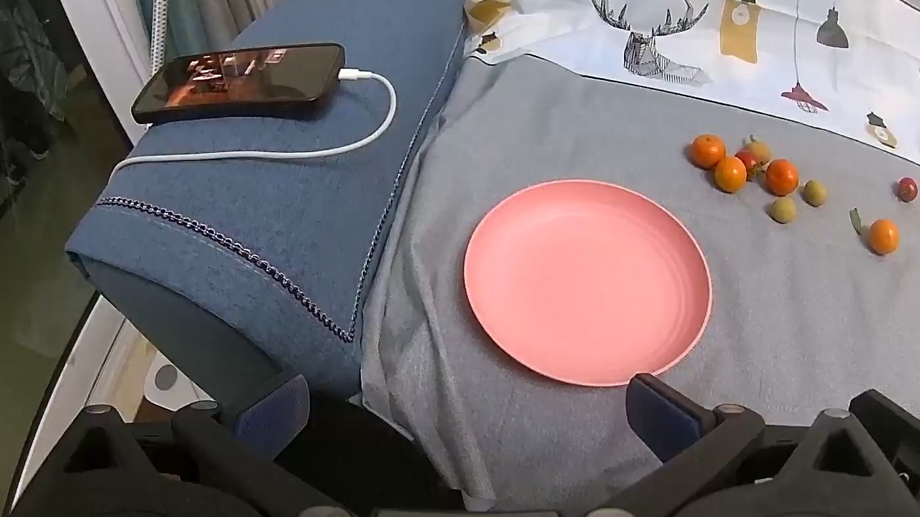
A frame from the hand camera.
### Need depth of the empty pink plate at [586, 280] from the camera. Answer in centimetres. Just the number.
39.5

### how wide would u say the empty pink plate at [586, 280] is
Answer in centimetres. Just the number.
20.2

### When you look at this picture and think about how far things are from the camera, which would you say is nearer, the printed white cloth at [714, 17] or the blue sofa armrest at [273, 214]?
blue sofa armrest

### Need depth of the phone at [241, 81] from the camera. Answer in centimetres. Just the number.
30.9

